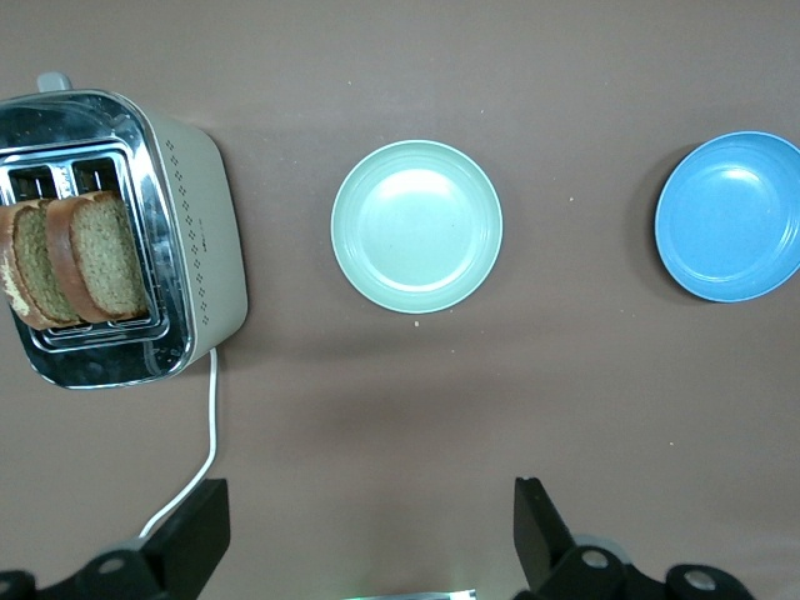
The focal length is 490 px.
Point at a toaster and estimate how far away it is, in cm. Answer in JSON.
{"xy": [70, 143], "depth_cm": 38.6}
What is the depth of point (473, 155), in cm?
56.9
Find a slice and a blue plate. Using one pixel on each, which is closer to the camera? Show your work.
Slice: at (90, 238), depth ≈ 37.7 cm
Blue plate: at (729, 205), depth ≈ 57.5 cm
Depths: 37.7 < 57.5
Answer: slice
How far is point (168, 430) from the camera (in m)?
0.625
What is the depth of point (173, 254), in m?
0.409
